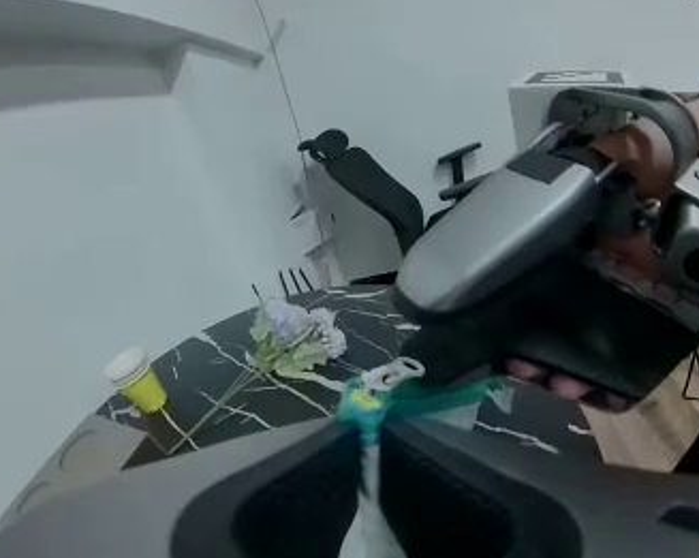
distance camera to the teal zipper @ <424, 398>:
111 mm
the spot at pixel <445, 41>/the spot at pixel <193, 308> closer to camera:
the spot at pixel <193, 308>
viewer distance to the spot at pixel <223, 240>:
1134 mm
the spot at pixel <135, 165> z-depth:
767 mm
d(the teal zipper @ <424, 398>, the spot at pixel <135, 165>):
966 mm
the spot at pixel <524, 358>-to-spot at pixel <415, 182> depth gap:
1644 mm
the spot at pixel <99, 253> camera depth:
625 mm
